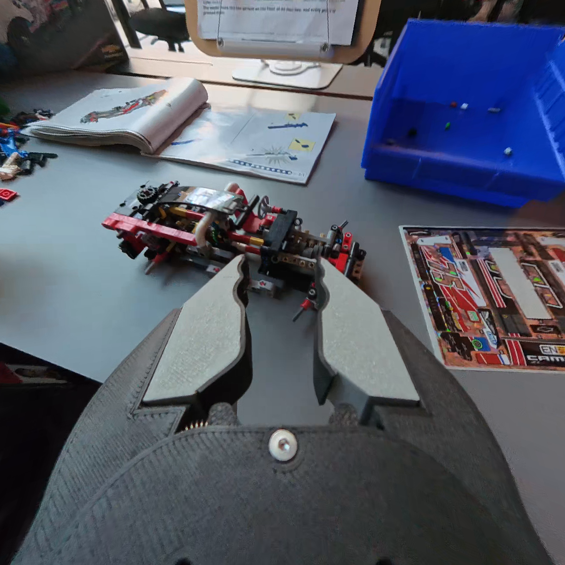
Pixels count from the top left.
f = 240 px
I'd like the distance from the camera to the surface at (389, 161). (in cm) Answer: 28.1 centimeters
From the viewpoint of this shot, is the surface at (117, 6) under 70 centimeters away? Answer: no
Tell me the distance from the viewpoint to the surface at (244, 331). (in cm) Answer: 8.3 centimeters
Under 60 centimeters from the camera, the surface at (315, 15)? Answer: yes
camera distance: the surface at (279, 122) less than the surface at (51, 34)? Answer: yes
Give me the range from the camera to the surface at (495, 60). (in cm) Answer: 36.8 centimeters
